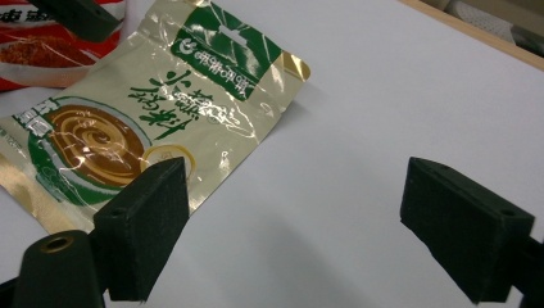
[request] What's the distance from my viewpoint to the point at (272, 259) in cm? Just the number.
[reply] 14.3
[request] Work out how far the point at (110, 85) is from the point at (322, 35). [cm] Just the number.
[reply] 20.2
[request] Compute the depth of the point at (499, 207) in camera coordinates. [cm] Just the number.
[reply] 6.7
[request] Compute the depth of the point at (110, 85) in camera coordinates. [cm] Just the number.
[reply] 17.4
